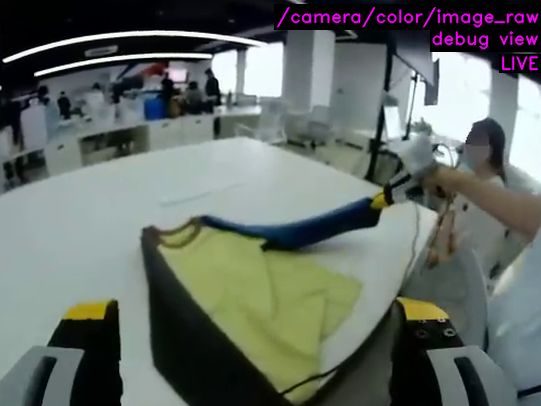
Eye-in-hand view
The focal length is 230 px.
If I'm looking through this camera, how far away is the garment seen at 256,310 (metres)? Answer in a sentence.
The z-distance from the camera to the garment seen at 256,310 is 0.32 metres.
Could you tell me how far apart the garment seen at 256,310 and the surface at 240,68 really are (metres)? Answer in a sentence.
The segment joining the garment seen at 256,310 and the surface at 240,68 has a length of 7.64 metres.
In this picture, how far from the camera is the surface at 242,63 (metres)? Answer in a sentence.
From where the picture was taken, the surface at 242,63 is about 6.38 metres away.
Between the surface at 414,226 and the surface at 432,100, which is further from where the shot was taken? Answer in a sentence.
Of the surface at 432,100 and the surface at 414,226, the camera is farther from the surface at 432,100.
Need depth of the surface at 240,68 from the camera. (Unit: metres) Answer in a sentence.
The surface at 240,68 lies at roughly 6.47 metres from the camera.
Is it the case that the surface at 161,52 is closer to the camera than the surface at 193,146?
no
